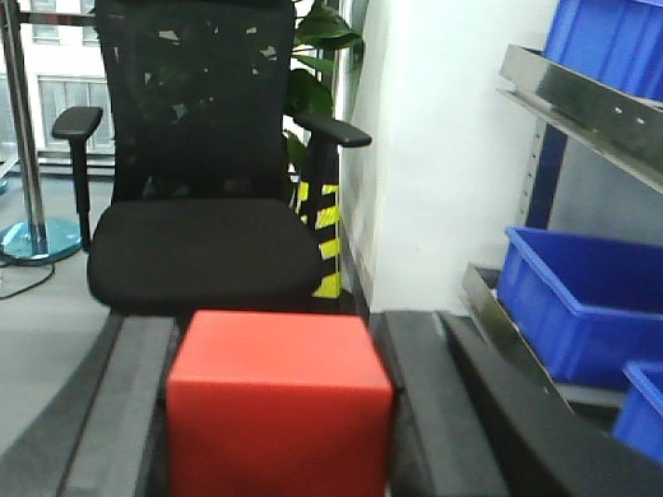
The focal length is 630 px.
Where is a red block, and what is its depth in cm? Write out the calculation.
Pixel: (279, 396)
Endpoints: (167, 410), (389, 410)
Size in pixels = 389 - 167 = 222 px
Real size ≈ 2.9 cm
Depth = focal length · real size / size in pixels = 630 · 2.9 / 222 = 8.2 cm
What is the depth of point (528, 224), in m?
1.45
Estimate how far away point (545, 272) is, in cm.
119.6
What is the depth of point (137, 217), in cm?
154.1
